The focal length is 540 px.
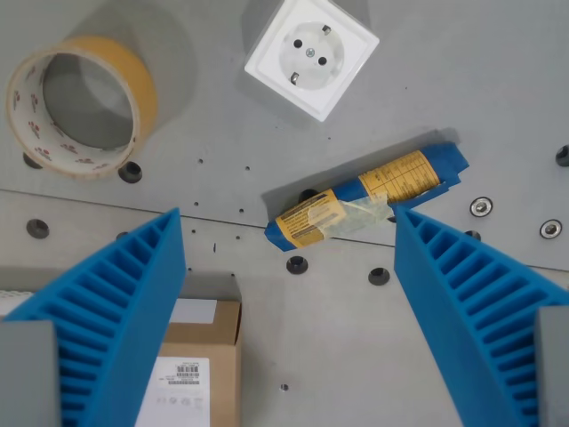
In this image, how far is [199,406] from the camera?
1.409 feet

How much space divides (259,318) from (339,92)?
0.222m

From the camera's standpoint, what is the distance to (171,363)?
1.354 ft

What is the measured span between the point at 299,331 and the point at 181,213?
0.491ft

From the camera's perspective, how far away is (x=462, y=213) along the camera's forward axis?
42.9cm

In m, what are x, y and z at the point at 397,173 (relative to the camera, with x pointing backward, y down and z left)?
(-0.389, -0.033, -0.080)

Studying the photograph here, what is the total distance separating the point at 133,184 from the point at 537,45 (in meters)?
0.309

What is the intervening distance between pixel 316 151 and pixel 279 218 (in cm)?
5.8

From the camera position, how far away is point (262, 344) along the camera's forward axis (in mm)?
485

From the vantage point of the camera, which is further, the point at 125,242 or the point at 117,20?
the point at 117,20

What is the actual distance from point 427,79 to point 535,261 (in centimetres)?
18.3

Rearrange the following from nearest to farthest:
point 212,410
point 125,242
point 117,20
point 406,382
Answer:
point 125,242, point 117,20, point 212,410, point 406,382

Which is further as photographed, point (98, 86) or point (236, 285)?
point (236, 285)

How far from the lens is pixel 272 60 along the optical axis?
0.329 metres

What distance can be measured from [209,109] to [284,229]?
0.337 feet

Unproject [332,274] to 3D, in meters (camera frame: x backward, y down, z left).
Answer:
(-0.454, 0.047, -0.038)

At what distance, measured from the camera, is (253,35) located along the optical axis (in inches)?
14.53

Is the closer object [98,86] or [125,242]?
[125,242]

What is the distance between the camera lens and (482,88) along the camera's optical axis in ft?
1.266

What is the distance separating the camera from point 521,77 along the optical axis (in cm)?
38.3

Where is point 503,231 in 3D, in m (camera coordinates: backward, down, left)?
(-0.436, 0.010, -0.174)

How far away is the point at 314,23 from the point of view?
1.056ft

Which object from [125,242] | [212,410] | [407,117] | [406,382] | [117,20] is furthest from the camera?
[406,382]
